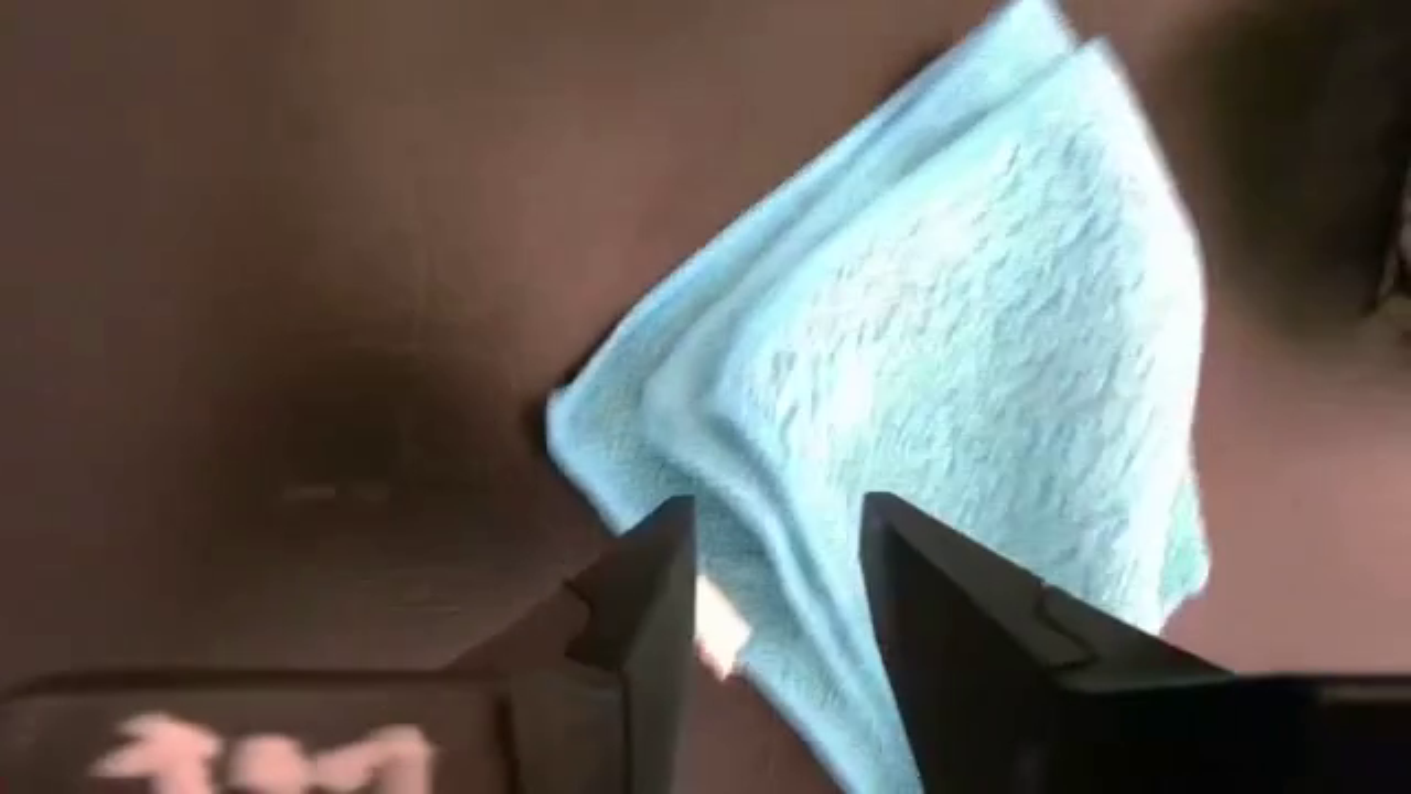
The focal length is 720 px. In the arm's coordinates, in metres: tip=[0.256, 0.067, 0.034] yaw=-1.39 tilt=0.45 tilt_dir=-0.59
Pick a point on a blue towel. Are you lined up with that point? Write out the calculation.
Blue towel: pixel (918, 340)
Where the gripper would land: (713, 490)
Offset right in the image ~ 0.048 m
Offset up in the image ~ 0.030 m
Image right, in the arm's axes = (cos(yaw), sin(yaw)) = (cos(-1.39), sin(-1.39)) = (0.180, -0.984)
Image up, in the arm's axes = (-sin(yaw), cos(yaw)) = (0.984, 0.180)
Move = offset right * image right + offset up * image up = 0.048 * (0.180, -0.984) + 0.030 * (0.984, 0.180) = (0.038, -0.042) m
Goal = tip + move = (0.256, 0.067) + (0.038, -0.042) = (0.294, 0.025) m
Distance to move = sqrt(0.038**2 + (-0.042)**2) = 0.057 m
Lined up (within 0.02 m)? 0.057 >= 0.02, so no
